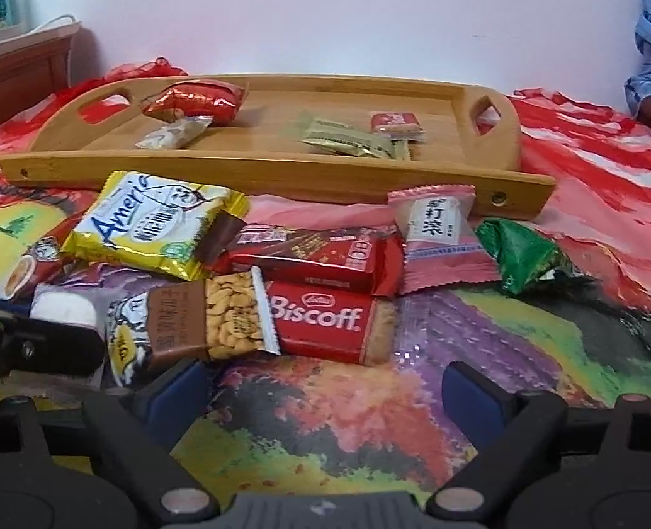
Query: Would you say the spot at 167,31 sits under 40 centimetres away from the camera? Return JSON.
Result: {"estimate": false}
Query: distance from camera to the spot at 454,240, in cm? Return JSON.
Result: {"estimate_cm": 20.3}
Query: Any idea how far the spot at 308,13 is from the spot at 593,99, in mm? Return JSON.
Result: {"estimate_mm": 472}
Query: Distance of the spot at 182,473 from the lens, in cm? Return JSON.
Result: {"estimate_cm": 6.4}
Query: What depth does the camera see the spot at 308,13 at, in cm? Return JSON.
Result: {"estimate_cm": 65.7}
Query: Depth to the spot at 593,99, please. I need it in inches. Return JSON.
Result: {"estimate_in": 24.6}
